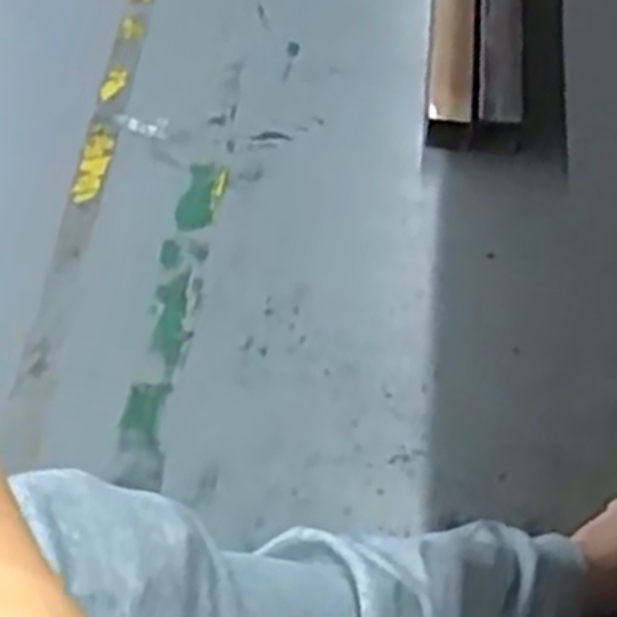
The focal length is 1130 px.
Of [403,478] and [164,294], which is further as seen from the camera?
[164,294]

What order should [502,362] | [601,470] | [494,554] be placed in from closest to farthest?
[494,554]
[601,470]
[502,362]

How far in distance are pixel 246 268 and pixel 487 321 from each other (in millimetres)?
260

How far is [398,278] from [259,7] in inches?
16.23

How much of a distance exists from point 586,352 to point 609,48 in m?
0.41

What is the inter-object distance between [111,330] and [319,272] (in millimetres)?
222

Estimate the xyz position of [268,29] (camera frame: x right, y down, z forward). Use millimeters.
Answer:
(-45, -329, 1373)

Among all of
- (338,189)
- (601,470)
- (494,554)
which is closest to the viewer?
(494,554)

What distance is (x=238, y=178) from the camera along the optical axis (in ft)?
4.16

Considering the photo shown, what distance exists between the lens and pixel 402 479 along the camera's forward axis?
42.11 inches

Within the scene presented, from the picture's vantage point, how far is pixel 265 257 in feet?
4.00

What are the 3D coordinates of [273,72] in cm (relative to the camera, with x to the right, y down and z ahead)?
(-3.9, -27.5, 135.4)

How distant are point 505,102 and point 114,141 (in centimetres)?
46.7

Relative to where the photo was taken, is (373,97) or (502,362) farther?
(373,97)

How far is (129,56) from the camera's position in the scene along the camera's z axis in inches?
54.59

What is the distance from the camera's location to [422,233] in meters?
1.23

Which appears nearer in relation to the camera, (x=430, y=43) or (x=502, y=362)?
(x=502, y=362)

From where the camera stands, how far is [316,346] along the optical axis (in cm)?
116.3

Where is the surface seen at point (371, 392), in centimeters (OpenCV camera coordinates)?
(6.4, 8.4, 112.8)

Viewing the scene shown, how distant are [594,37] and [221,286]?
0.56 metres

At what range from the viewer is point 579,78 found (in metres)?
1.35

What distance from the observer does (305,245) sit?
1.22 m

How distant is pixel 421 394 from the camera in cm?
111.9
